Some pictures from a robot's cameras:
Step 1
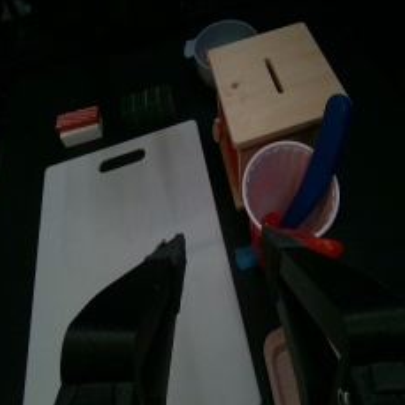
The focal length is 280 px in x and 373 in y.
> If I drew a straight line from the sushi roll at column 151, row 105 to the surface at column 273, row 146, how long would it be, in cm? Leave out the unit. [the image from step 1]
25.8
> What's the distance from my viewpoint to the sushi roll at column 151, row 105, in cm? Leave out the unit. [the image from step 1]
49.0
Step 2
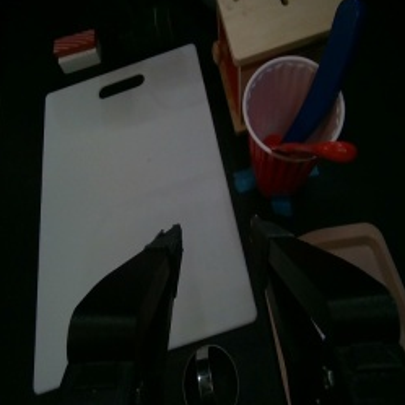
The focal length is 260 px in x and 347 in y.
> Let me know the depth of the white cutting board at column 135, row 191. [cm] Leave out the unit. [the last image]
36.1
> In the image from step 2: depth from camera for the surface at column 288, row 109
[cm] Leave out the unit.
30.2
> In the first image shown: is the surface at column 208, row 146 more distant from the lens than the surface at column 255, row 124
Yes.
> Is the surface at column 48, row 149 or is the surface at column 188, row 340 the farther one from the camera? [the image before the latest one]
surface at column 48, row 149
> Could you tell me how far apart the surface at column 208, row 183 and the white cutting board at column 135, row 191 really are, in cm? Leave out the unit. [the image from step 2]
10.4
